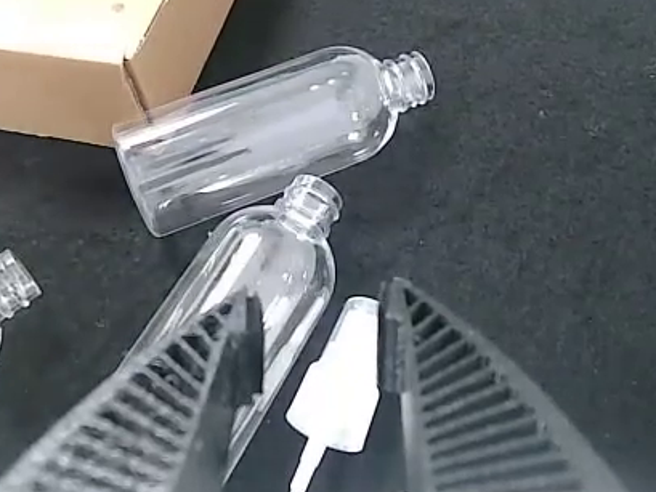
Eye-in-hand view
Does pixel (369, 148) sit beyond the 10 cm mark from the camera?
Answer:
Yes.
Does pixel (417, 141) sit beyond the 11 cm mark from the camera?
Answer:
Yes.
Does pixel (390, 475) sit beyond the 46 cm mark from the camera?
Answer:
No.
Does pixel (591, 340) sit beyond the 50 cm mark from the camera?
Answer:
No.
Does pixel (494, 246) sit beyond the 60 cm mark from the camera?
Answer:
No.
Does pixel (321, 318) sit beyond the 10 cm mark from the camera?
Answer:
Yes.
